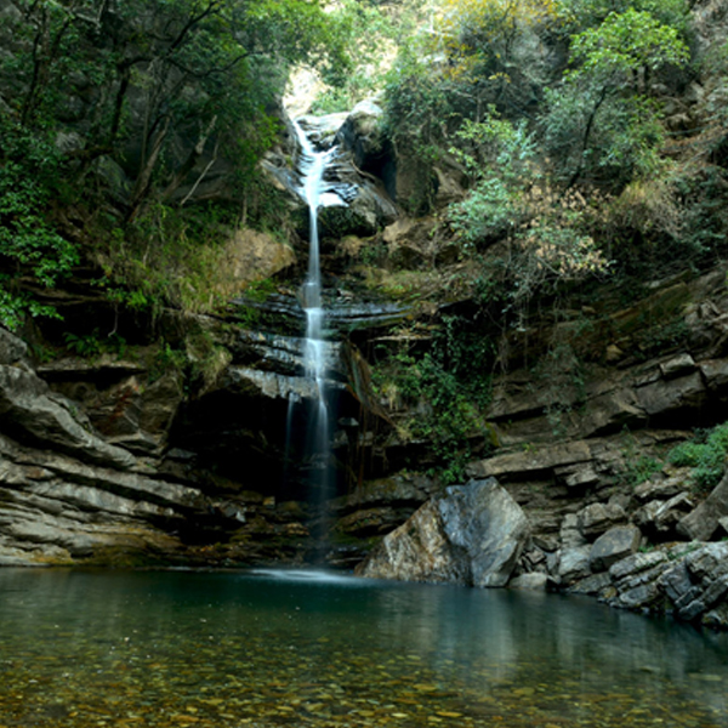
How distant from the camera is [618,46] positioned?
43.0ft

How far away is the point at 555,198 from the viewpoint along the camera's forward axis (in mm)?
13406

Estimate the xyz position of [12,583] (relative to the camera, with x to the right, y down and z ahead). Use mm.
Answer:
(-4428, 2761, 6977)

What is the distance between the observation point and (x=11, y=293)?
10273mm

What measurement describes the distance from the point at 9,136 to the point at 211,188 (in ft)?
19.9

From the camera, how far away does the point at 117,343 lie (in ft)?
38.2

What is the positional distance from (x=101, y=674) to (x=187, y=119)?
14.1 m

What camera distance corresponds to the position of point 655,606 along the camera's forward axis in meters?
7.63

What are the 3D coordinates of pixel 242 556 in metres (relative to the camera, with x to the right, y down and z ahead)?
(-2.64, 4.17, 11.99)

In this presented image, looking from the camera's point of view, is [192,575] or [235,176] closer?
[192,575]

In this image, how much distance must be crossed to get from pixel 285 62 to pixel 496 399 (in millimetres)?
10335

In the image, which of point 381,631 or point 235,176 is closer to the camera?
point 381,631

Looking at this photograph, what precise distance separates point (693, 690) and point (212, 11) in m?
13.8

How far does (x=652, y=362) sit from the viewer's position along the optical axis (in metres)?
12.3

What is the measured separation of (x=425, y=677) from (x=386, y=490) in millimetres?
9234

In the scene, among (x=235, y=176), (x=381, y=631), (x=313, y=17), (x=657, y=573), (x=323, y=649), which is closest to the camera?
(x=323, y=649)

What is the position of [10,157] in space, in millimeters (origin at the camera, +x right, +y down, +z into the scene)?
(-6496, -3800, 10164)

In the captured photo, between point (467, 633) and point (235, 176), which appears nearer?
point (467, 633)

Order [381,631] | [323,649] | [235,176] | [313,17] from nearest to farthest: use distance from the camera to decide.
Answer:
1. [323,649]
2. [381,631]
3. [313,17]
4. [235,176]

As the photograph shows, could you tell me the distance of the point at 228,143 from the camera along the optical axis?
15.1 meters

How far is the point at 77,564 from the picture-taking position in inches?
378

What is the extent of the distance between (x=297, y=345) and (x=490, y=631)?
8.79 m

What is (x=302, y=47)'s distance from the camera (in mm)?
13258
